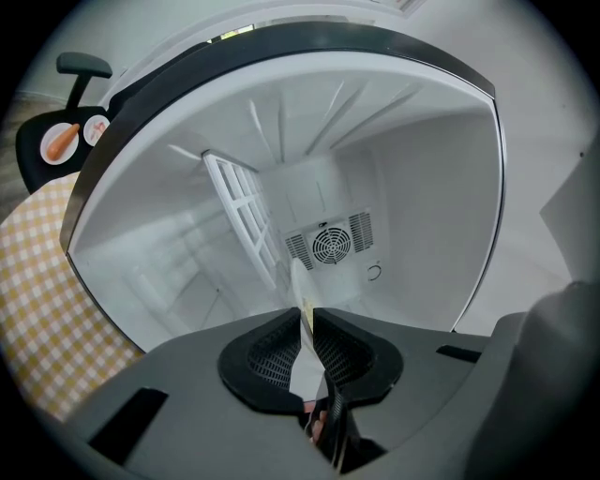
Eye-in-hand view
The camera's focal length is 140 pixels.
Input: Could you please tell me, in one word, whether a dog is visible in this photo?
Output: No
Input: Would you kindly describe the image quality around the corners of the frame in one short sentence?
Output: The corners are dark, as is common with a wide fisheye lens.
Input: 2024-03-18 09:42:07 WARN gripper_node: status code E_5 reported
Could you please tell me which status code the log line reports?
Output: Status code E_5
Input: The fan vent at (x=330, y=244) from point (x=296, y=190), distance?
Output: 122 mm
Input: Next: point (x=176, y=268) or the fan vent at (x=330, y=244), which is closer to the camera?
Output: point (x=176, y=268)
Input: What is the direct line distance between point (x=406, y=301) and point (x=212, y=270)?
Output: 433 mm
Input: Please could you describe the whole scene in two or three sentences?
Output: A gripper is held in front of an open white compartment that looks like the inside of a small fridge or cooler, with a round vent grille at the back. To the left are a yellow and white checked cloth and a black chair with an orange, carrot-like item on a white plate. The gripper's dark jaws are around a thin, pale object.
